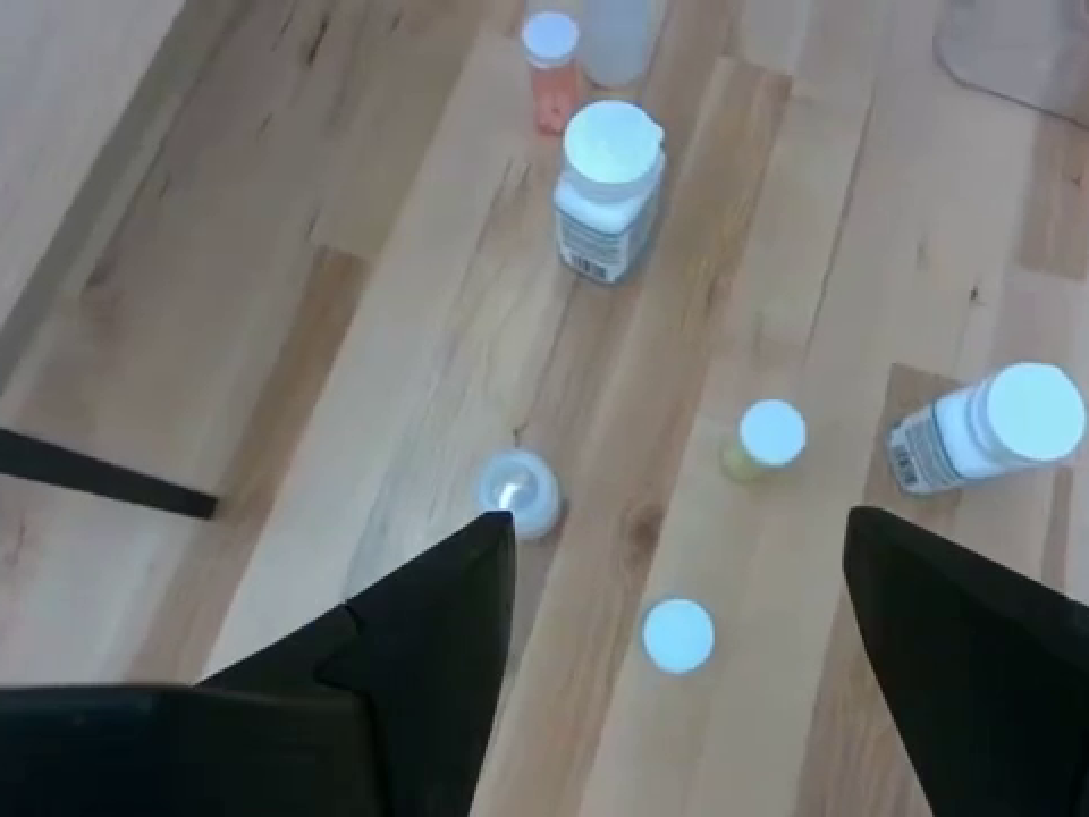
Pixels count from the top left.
Operator: If the column index for the small white cap @ (679, 636) were accidentally copied from the white bottle @ (997, 430), would it be too large or too small, with columns numbered left to right?
1. too small 2. too large
Robot: 2.
Operator: Seen from the camera, does reaching the small white cap @ (679, 636) from its left put the hand between the white bottle @ (997, 430) and the small white cap @ (679, 636)?
1. yes 2. no
Robot: 2.
